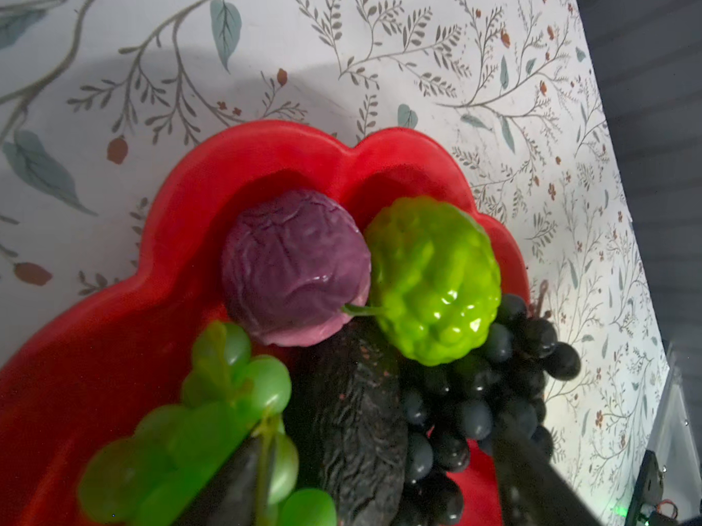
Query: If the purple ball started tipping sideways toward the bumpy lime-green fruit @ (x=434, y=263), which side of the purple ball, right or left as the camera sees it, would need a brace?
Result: Right
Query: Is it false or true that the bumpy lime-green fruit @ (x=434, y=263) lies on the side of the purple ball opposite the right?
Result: False
